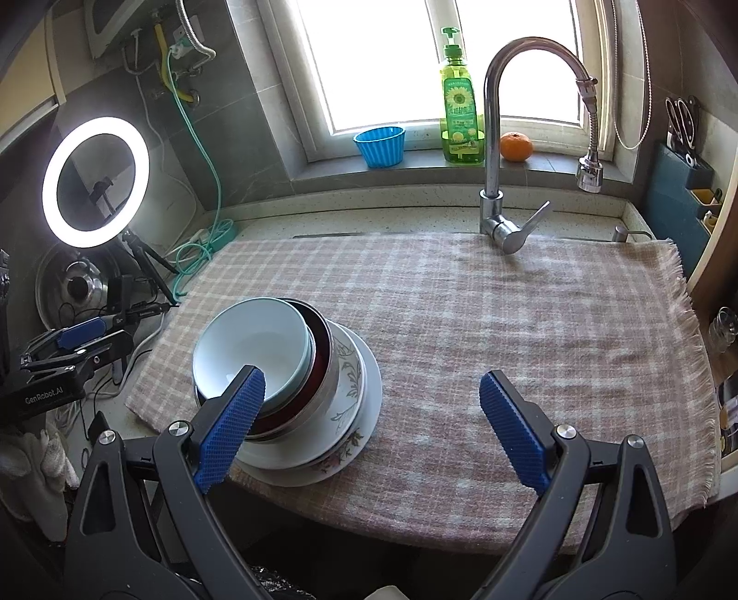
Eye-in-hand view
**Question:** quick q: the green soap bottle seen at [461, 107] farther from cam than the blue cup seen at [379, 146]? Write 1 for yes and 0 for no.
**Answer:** 0

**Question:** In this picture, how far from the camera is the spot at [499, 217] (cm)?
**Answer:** Around 39 cm.

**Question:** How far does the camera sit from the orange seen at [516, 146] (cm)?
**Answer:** Around 45 cm.

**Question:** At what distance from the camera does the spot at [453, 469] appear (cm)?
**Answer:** Around 22 cm.

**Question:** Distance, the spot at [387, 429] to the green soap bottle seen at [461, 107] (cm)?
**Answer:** Around 52 cm.

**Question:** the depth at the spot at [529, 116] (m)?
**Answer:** Around 0.52 m.

